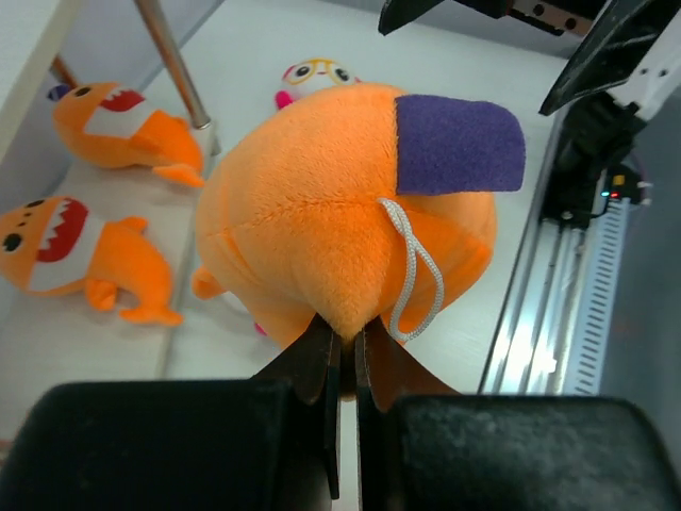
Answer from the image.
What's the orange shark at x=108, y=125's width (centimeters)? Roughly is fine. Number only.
10

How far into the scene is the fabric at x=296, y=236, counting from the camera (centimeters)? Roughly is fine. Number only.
11

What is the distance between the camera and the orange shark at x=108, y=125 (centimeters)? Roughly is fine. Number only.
52

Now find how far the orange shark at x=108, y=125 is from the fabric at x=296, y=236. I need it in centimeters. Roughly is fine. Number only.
53

